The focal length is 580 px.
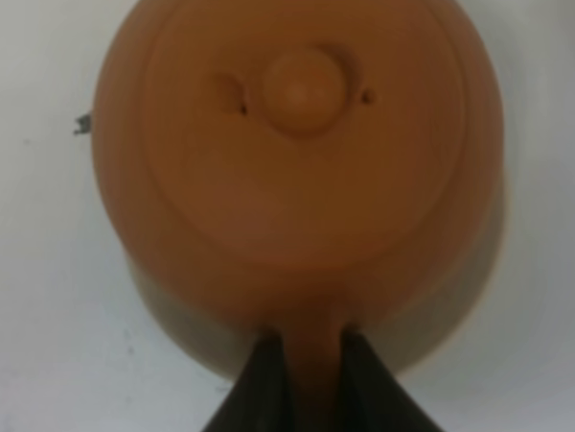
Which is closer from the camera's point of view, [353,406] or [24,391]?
[353,406]

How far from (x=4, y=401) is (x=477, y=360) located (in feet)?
0.458

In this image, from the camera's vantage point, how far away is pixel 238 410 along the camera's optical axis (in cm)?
8.8

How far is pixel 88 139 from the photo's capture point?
18.1 cm

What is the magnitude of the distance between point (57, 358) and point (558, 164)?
0.158 metres

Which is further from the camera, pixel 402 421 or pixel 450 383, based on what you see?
pixel 450 383

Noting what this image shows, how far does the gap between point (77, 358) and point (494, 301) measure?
4.88 inches

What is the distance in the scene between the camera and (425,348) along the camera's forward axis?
0.166 metres

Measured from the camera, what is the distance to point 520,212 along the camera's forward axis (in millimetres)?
169

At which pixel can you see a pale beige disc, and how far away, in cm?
(471, 286), 16.6 cm

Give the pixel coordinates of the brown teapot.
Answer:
(303, 156)

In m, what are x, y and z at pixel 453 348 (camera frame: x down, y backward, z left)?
(0.037, -0.167, -0.047)

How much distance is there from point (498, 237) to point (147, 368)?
0.109 m

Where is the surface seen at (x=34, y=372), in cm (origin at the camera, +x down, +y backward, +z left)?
(4.7, -17.7, 7.6)

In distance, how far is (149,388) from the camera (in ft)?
0.571

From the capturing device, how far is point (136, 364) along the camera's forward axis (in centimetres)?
17.5

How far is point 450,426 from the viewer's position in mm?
166

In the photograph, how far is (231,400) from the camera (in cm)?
9.2
